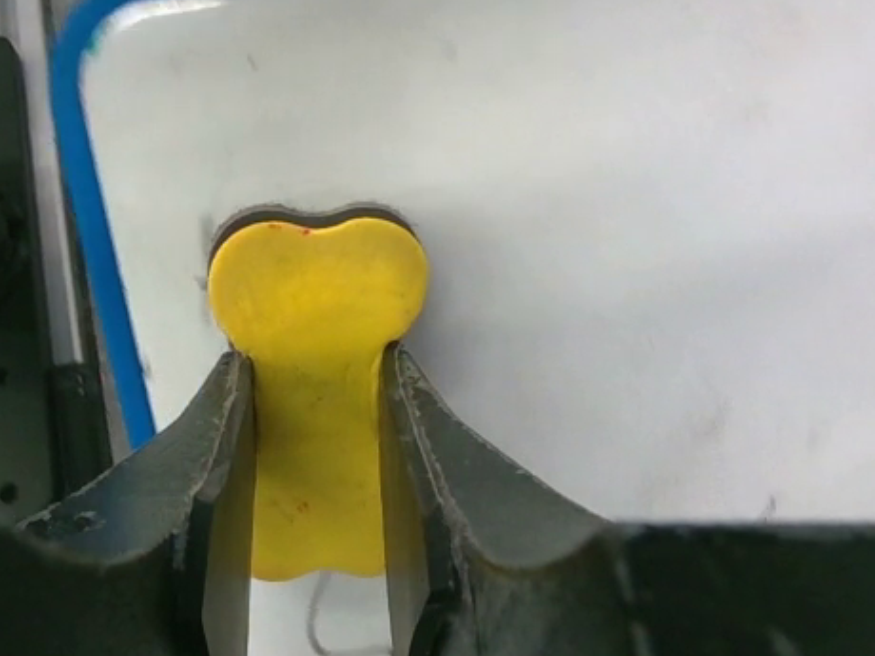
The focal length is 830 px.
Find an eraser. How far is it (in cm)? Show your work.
Position in the image: (314, 316)
Endpoints: (317, 215), (317, 571)
Apparent size = 571 − 215 = 356 px
True size ≈ 6.6 cm
Distance from the camera = focal length × true size / apparent size = 830 × 6.6 / 356 = 15.4 cm
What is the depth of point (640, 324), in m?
0.163
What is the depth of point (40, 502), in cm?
25.8
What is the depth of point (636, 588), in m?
0.035
